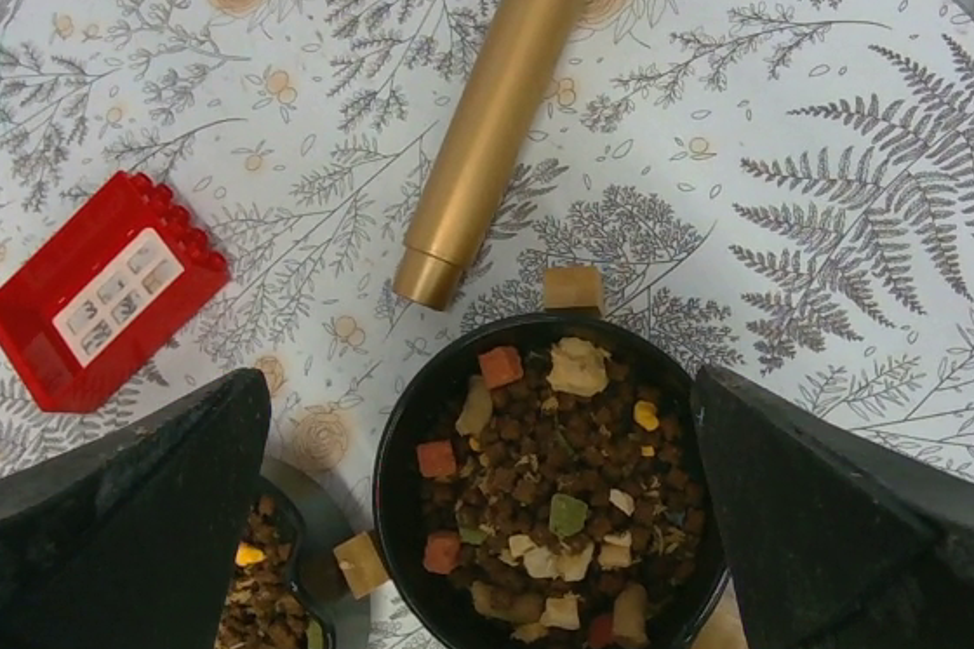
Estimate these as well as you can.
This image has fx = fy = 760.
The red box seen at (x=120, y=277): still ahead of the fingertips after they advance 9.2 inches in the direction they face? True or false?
False
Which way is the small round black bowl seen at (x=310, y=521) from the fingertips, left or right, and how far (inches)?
Seen from the wrist camera, the small round black bowl seen at (x=310, y=521) is offset from the fingertips by 3 inches to the left.
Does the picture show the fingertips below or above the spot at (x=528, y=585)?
The fingertips appear above the spot at (x=528, y=585) in the picture.
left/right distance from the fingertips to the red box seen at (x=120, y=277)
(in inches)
The side offset from the fingertips to the red box seen at (x=120, y=277) works out to 7 inches to the left.
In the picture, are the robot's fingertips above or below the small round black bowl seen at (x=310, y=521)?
In the picture, the robot's fingertips are above the small round black bowl seen at (x=310, y=521).
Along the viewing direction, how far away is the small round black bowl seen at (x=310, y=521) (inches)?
Measured from the camera, the small round black bowl seen at (x=310, y=521) is 12 inches away.
